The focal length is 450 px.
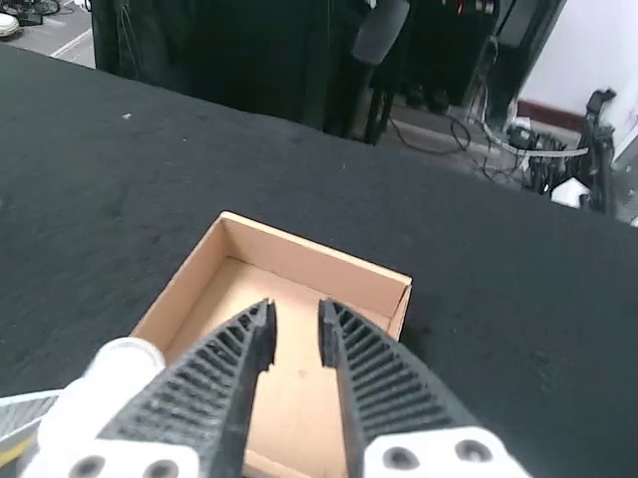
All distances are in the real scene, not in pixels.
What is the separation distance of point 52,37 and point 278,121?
5.455ft

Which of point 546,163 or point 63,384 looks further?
point 546,163

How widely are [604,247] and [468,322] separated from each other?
148mm

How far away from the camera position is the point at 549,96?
1.642 m

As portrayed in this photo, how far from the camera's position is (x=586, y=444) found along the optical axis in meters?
0.299

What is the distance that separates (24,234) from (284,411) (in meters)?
0.255

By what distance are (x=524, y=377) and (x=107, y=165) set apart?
0.389m

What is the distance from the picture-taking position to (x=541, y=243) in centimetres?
38.9

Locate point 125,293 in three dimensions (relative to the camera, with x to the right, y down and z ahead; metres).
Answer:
(-0.142, 0.044, 0.342)

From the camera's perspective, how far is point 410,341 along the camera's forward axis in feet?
1.098

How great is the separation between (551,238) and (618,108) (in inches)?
46.89

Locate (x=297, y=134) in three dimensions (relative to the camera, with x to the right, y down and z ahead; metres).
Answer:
(-0.016, -0.100, 0.451)

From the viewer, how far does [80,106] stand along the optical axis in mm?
464

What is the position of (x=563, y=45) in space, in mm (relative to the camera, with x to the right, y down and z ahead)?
(842, -639, 1530)

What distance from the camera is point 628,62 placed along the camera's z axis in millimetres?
1398

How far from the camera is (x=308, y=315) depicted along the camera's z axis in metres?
0.339

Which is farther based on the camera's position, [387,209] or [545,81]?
[545,81]

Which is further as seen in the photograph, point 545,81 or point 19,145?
point 545,81

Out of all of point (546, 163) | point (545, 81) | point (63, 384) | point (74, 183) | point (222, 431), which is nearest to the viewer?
point (222, 431)

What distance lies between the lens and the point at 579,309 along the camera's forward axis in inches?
13.99

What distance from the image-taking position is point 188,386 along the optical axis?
9.3cm

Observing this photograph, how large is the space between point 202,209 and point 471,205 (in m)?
0.239

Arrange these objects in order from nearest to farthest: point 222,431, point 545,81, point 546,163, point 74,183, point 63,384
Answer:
point 222,431, point 63,384, point 74,183, point 546,163, point 545,81
